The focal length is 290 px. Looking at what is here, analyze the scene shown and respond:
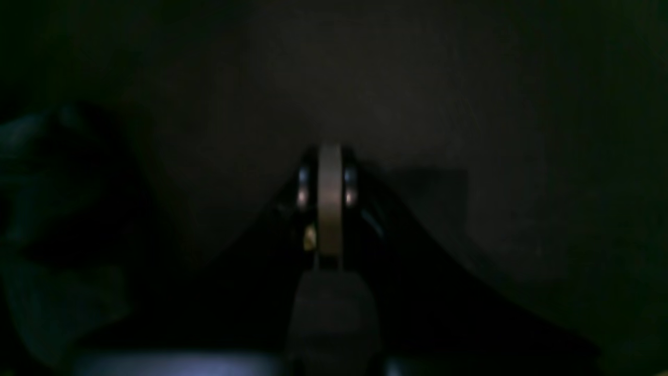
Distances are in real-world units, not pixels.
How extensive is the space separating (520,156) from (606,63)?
5.3 cm

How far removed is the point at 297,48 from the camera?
154 millimetres

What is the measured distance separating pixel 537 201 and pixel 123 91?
25.6 cm

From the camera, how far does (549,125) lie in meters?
0.14

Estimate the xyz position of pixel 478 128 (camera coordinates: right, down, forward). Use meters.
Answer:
(0.074, -0.031, 0.146)

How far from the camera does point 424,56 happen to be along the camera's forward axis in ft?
0.47

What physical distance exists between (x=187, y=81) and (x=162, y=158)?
0.06 metres

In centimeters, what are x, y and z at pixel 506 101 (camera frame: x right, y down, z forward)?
(8.4, -4.3, 14.0)

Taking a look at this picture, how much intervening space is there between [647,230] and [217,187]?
0.24 meters

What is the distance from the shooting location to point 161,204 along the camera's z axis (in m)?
0.20

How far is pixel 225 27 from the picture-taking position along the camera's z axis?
0.16 m

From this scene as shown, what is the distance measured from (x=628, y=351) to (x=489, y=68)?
17.9 centimetres

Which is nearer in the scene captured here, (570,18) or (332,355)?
(570,18)

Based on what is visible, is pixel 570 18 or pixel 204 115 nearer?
pixel 570 18

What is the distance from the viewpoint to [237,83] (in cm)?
16.7

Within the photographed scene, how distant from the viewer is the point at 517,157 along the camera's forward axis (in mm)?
146

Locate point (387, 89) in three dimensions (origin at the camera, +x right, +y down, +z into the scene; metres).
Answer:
(0.028, -0.052, 0.151)

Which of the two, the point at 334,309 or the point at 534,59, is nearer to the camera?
the point at 534,59

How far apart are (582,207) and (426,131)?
3.48 inches

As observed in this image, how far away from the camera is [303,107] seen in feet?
0.53

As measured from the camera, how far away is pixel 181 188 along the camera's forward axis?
195 mm
